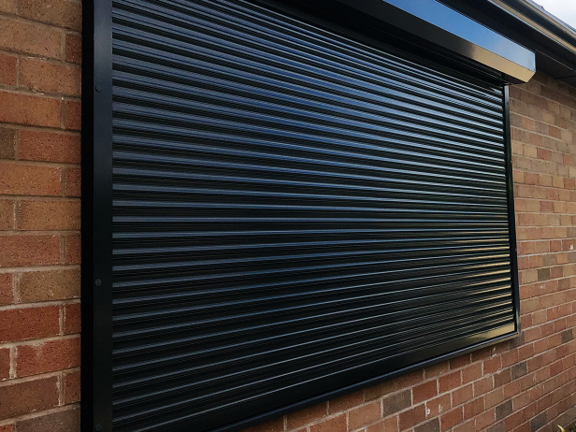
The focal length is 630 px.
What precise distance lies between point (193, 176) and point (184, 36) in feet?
1.48

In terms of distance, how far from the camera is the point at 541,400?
4.09 m

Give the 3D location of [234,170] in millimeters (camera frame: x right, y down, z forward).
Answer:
(-181, -156, 2154)

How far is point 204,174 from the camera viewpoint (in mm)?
2051

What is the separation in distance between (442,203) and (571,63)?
1.89 meters

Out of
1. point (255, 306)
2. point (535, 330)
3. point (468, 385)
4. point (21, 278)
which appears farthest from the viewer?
point (535, 330)

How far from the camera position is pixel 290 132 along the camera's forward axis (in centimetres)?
238

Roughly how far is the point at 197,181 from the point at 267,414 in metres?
0.83

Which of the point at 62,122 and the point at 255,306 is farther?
the point at 255,306

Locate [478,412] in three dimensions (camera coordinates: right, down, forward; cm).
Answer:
(106, 109, 347)

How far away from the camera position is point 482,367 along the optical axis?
3.54m

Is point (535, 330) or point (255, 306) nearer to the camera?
point (255, 306)

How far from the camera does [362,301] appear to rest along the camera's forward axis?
106 inches

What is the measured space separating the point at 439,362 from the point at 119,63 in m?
2.14

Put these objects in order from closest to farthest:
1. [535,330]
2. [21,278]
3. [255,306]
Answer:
1. [21,278]
2. [255,306]
3. [535,330]

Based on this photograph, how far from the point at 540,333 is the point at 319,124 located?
2.54 m

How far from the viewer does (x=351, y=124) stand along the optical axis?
8.85 feet

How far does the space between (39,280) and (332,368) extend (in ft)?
4.11

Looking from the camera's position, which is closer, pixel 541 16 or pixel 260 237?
pixel 260 237

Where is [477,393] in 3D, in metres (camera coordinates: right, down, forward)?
(1.06, 0.99, 3.48)

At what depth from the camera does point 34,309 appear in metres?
1.64

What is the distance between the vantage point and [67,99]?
1.72 meters

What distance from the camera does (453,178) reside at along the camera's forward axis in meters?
3.42
